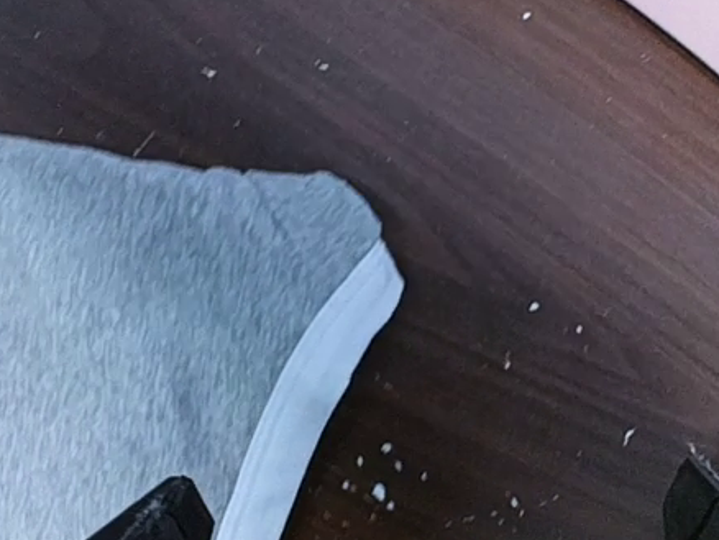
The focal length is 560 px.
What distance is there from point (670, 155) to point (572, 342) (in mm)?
119

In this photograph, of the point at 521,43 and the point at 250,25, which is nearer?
the point at 250,25

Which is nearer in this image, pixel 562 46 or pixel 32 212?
pixel 32 212

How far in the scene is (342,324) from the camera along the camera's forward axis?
0.568 feet

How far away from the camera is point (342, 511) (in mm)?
176

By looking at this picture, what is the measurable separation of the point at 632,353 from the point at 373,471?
11.7 cm

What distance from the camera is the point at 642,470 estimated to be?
196mm

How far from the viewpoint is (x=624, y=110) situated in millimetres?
247

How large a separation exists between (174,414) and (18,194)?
0.10 metres

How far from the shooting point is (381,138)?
0.715ft

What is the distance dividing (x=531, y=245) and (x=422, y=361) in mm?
66

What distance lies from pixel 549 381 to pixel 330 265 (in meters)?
0.10

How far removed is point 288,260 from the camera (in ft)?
0.58

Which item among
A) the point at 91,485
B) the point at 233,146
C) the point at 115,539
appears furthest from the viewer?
the point at 233,146

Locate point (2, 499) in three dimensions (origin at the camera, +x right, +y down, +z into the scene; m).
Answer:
(-0.119, 0.077, 0.149)

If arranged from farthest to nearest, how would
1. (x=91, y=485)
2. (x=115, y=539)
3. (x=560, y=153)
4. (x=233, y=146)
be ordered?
(x=560, y=153) → (x=233, y=146) → (x=91, y=485) → (x=115, y=539)

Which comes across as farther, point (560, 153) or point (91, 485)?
point (560, 153)

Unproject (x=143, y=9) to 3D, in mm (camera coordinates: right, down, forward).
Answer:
(-99, -112, 217)

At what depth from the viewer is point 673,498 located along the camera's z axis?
0.09 meters

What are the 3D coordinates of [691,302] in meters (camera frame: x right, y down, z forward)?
(0.150, 0.018, 0.222)

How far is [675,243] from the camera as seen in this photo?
0.752 feet

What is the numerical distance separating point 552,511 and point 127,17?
0.875ft

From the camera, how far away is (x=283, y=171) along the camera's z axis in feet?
0.68
